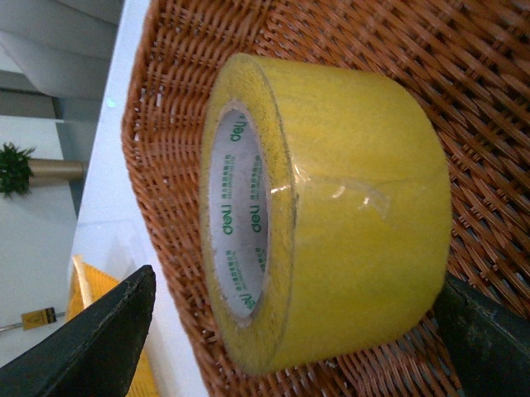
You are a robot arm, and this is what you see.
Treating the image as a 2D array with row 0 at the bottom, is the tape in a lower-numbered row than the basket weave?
Yes

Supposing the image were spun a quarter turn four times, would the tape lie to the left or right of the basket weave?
Right

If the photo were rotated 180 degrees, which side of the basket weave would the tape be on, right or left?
Left

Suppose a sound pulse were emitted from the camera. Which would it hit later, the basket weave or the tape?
The basket weave

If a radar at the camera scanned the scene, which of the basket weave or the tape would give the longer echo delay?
The basket weave

